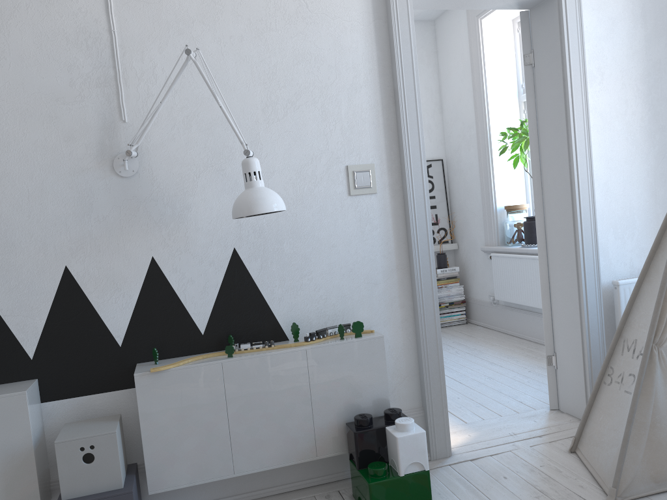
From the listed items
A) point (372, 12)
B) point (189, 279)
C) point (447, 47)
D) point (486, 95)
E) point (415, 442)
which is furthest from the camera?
point (447, 47)

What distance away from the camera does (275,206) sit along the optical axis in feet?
6.77

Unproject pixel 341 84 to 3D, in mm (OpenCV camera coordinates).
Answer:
(35, -723, 2448)

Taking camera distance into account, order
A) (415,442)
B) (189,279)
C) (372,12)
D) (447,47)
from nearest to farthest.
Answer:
(415,442)
(189,279)
(372,12)
(447,47)

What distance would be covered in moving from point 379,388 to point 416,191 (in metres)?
0.85

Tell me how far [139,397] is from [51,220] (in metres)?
0.74

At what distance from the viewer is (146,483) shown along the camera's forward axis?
2267 millimetres

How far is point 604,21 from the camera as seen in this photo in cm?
279

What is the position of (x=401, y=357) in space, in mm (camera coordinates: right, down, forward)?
(302, 457, 2563)

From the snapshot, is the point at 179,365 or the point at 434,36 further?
the point at 434,36

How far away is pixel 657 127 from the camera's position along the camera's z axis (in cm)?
289

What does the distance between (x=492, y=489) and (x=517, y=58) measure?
3802 mm

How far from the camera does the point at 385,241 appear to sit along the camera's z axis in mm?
2524

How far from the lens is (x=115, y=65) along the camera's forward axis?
7.23 feet

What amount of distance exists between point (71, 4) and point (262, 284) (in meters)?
1.28

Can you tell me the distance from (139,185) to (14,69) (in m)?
0.60

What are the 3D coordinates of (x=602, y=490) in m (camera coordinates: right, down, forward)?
(1.01, 0.89, 2.17)

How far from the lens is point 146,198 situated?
225cm

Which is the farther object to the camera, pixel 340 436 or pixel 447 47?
pixel 447 47

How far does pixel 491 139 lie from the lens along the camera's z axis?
192 inches

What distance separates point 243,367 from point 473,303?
3616mm

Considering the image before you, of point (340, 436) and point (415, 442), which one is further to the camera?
point (340, 436)

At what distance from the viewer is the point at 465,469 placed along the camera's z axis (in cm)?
246
